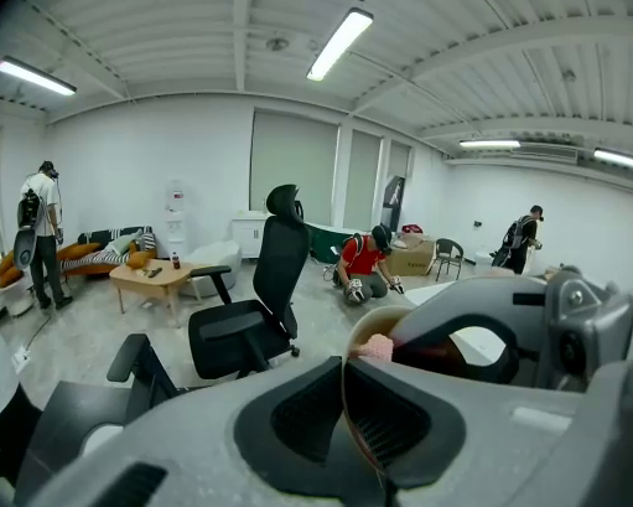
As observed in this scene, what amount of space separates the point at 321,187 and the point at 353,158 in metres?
0.900

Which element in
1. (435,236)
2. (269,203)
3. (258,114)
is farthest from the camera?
(435,236)

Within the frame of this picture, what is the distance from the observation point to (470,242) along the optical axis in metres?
3.741

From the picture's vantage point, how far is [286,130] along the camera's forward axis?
9.837ft

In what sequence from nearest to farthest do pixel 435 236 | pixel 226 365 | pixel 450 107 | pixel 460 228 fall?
pixel 226 365 → pixel 450 107 → pixel 460 228 → pixel 435 236

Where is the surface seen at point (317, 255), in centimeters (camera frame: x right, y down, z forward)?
(1.9, 4.1, 321.7)

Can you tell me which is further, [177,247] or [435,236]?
[435,236]

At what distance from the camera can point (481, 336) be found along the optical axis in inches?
27.70

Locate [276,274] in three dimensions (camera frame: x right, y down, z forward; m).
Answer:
(-0.208, 0.108, 0.972)

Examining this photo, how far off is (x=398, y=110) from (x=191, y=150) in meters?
3.583

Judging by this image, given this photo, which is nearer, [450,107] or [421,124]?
[450,107]

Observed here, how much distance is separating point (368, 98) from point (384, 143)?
1264 millimetres

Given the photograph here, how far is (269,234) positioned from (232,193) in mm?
2299

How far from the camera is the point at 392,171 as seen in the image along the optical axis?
3.881 metres

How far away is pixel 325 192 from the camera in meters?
3.542

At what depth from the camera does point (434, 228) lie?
450.7 centimetres

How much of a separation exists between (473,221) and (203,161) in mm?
5718

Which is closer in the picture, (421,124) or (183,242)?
(183,242)

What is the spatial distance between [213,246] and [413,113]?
158.60 inches

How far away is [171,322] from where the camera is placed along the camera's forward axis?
5.066 ft

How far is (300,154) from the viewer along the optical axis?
10.478ft

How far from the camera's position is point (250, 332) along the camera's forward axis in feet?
2.352

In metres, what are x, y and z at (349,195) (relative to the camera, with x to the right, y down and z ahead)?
(0.657, -1.186, 3.663)
